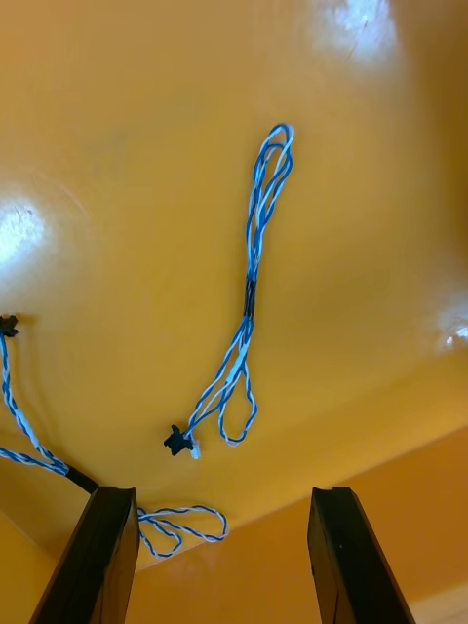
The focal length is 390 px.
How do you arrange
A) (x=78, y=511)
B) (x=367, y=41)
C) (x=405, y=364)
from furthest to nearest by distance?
1. (x=78, y=511)
2. (x=405, y=364)
3. (x=367, y=41)

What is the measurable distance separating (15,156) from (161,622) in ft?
0.77

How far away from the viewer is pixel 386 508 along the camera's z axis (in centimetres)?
19.1

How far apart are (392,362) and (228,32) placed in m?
0.16

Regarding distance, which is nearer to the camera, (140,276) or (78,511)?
(140,276)

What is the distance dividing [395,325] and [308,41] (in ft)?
0.41

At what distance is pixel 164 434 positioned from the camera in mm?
196

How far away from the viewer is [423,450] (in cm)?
20.5

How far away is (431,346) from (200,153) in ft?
0.46

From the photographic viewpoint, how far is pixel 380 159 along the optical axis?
0.508 feet

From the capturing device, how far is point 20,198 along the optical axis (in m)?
0.15

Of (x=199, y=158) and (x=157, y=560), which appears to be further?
(x=157, y=560)

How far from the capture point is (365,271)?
17.1 centimetres

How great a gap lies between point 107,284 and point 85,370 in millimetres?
45

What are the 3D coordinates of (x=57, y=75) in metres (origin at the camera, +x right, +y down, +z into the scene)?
(-0.062, -0.087, 0.140)

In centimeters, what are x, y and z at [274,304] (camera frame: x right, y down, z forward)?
(2.2, -0.3, 17.4)

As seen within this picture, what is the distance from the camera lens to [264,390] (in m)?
0.19

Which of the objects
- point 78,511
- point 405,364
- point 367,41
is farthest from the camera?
point 78,511

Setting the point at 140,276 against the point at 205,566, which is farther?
the point at 205,566

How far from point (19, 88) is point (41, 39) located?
0.02 m

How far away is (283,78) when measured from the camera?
14.3 centimetres

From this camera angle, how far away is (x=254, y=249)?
0.539 ft

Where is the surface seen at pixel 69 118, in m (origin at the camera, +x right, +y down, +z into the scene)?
(-0.059, -0.073, 0.145)
